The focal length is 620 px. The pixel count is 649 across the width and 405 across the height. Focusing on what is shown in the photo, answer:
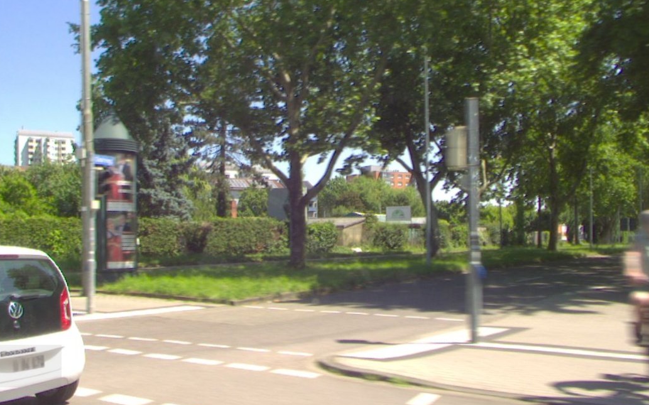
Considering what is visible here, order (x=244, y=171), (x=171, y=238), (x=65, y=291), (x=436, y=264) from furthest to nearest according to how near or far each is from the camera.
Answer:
(x=244, y=171)
(x=171, y=238)
(x=436, y=264)
(x=65, y=291)

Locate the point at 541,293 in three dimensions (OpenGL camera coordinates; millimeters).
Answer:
(6219, -2542, -18272)

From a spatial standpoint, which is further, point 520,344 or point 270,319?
point 270,319

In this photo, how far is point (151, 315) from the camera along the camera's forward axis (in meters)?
13.0

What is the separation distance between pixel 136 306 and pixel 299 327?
16.8 ft

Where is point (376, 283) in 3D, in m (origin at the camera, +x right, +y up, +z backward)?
(1.71, -2.64, -20.88)

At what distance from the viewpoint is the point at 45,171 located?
50280 mm

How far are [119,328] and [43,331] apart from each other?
6418mm

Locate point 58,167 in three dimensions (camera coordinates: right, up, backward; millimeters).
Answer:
(-22487, 2874, -50690)

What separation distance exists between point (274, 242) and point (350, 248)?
34.5ft

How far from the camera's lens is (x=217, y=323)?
11.8 m

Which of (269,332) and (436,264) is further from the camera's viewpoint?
(436,264)

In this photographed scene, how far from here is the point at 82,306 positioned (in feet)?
16.5

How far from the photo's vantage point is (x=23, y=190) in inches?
1450

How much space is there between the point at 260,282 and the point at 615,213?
7635cm

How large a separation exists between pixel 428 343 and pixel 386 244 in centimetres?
5214

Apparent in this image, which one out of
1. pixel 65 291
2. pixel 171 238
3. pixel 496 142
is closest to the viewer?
pixel 65 291

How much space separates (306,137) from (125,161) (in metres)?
7.62

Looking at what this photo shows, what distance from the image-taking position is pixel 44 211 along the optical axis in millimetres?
37992

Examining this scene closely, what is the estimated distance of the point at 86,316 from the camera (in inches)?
203

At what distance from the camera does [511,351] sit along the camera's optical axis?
8.84 meters

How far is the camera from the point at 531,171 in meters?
63.3

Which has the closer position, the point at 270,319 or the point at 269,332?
the point at 269,332
